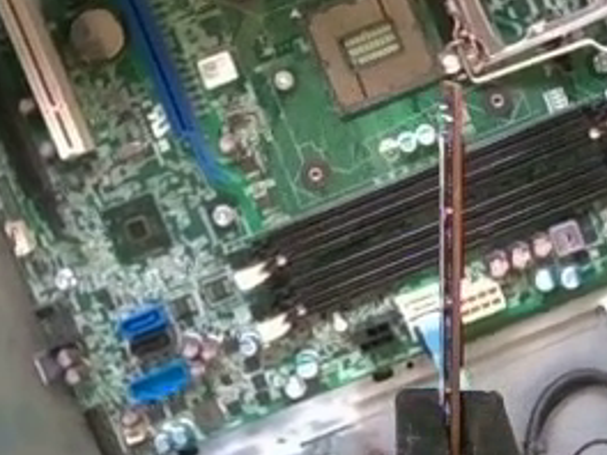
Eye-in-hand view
Query: how far away is the spot at pixel (552, 189) from the camera in this shot
I need it in mm. Answer in a sentence.
Result: The photo places the spot at pixel (552, 189) at a depth of 339 mm.
Query: Distance from the spot at pixel (578, 49) to the spot at pixel (277, 139)? I need it in mm. Answer in a sentence.
Result: The spot at pixel (277, 139) and the spot at pixel (578, 49) are 120 mm apart.
Query: The spot at pixel (552, 189) is how far from the spot at pixel (596, 79)? I need it in mm. Answer in a sentence.
Result: The distance from the spot at pixel (596, 79) to the spot at pixel (552, 189) is 46 mm.
Query: the depth at the spot at pixel (578, 49)? I need it in mm. Answer in a sentence.
Result: Relative to the camera, the spot at pixel (578, 49) sits at a depth of 335 mm.
Query: What depth does the camera see the spot at pixel (596, 79) at? I need it in mm. Answer in a sentence.
Result: The spot at pixel (596, 79) lies at roughly 336 mm from the camera.
Query: Where along the depth axis is the spot at pixel (320, 97), counting from the camera? I need it in mm. Answer in a sentence.
Result: The spot at pixel (320, 97) appears at a camera distance of 346 mm.
Query: So how far away from us is the spot at pixel (277, 139) in this picture? I need it in mm. Answer in a sentence.
Result: The spot at pixel (277, 139) lies at roughly 350 mm from the camera.
